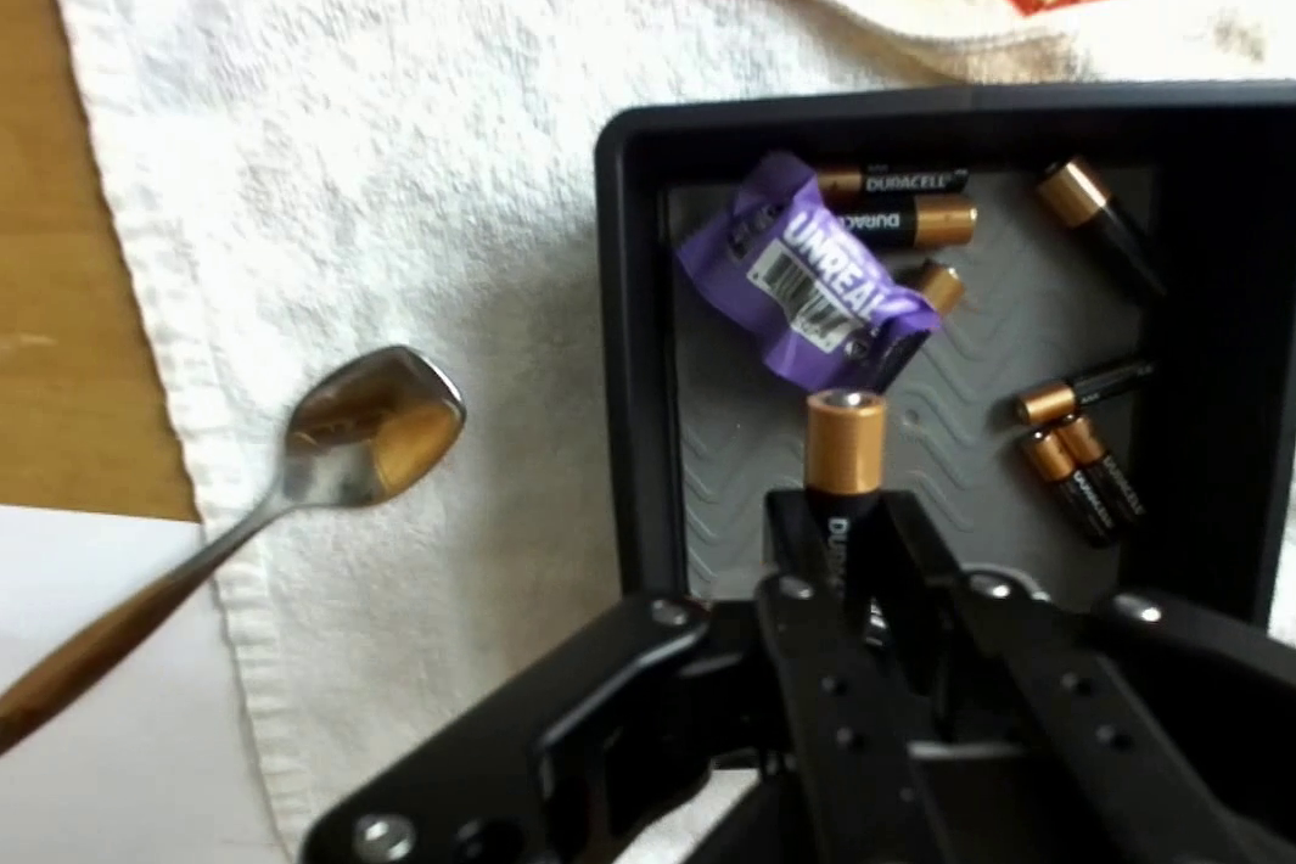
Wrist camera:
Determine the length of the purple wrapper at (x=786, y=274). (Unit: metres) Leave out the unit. 0.063
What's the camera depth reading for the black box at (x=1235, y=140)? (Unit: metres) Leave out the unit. 0.224
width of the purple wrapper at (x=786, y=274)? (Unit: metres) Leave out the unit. 0.037
